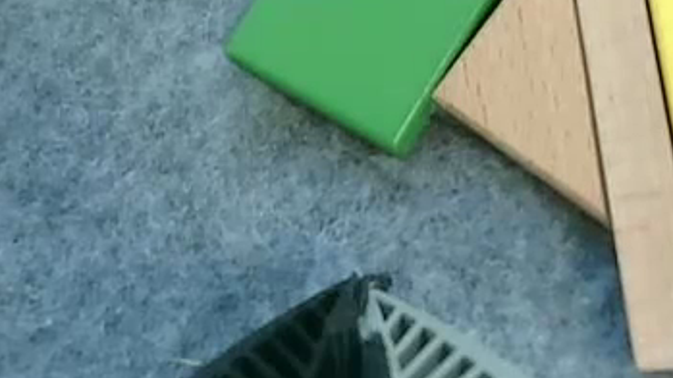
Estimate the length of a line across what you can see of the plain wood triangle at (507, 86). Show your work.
Real span ≈ 2.4 cm
Opposite edges: (434, 98), (585, 74)
Span in the image = sqrt((585 - 434)^2 + (98 - 74)^2) = 153 px
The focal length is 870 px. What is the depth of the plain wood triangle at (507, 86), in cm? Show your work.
Distance = focal length * real span / span in the image = 870 * 2.4 / 153 = 13.6 cm
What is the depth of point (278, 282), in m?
0.153
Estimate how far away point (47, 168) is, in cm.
16.9
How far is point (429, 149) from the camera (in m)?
0.150
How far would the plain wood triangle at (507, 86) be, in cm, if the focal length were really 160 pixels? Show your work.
Distance = focal length * real span / span in the image = 160 * 2.4 / 153 = 2.5 cm
